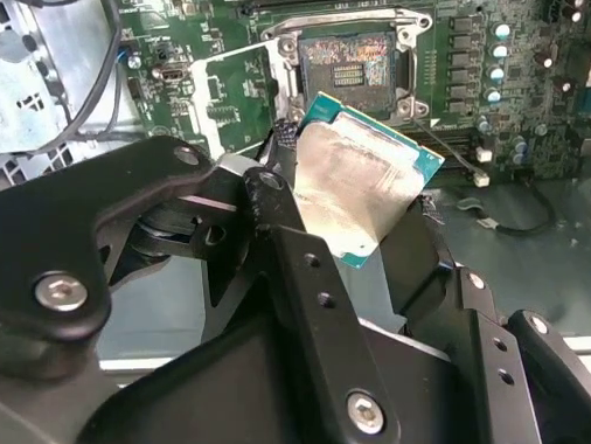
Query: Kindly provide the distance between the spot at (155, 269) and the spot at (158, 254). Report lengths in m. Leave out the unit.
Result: 0.003
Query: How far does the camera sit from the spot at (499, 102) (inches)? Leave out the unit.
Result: 11.6
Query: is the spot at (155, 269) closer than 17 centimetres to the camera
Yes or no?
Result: Yes.
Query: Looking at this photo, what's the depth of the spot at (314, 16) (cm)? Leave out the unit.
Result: 27.1
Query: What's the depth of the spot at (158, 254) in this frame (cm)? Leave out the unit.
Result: 10.2
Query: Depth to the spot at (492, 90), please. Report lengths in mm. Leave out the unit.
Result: 286
